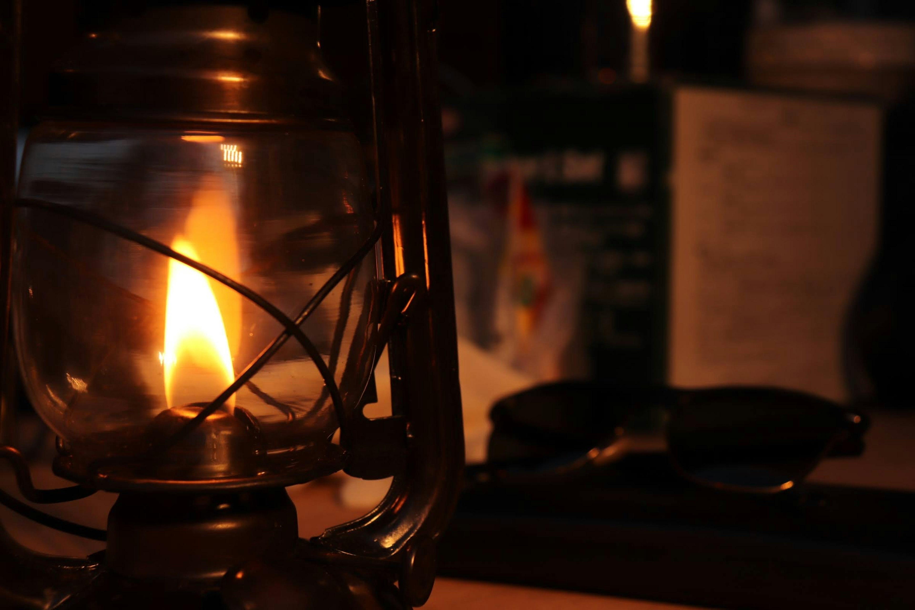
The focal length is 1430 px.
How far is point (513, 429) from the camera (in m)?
0.530
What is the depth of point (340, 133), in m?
0.362
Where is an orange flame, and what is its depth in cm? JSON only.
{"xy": [202, 304], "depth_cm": 34.1}
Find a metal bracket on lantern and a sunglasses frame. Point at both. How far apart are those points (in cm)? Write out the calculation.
Metal bracket on lantern: at (391, 430), depth ~ 36.2 cm
Sunglasses frame: at (673, 409), depth ~ 53.4 cm
Gap across the image ~ 9.8 cm
Depth gap = 53.4 - 36.2 = 17.2 cm
Straight-line distance = sqrt(gap across the image**2 + depth gap**2) = sqrt(9.8**2 + 17.2**2) = 19.8 cm
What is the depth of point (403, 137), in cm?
36.1
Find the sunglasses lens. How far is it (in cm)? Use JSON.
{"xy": [750, 435], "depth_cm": 51.9}
